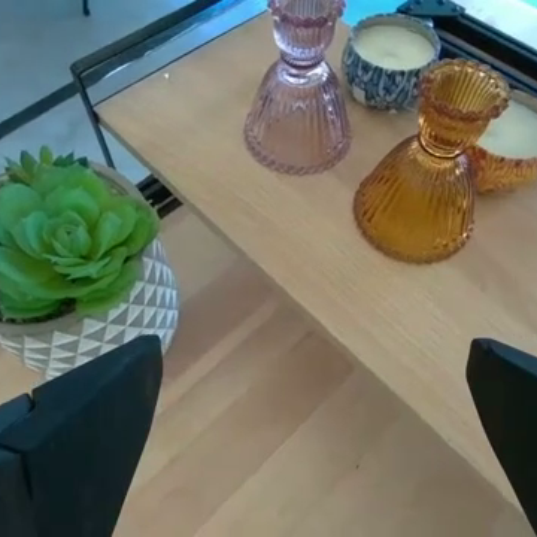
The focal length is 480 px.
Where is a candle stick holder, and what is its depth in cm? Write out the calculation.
Position in the image: (415, 196)
Edge pixels: (400, 258), (456, 60)
Apparent size = √((456 - 400)² + (258 - 60)²) = 206 px
True size ≈ 10.3 cm
Distance = focal length · true size / apparent size = 480 · 10.3 / 206 = 24.0 cm
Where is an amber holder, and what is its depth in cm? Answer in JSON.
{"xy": [504, 172], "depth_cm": 26.7}
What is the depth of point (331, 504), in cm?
34.4
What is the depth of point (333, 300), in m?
0.258
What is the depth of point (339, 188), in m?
0.296
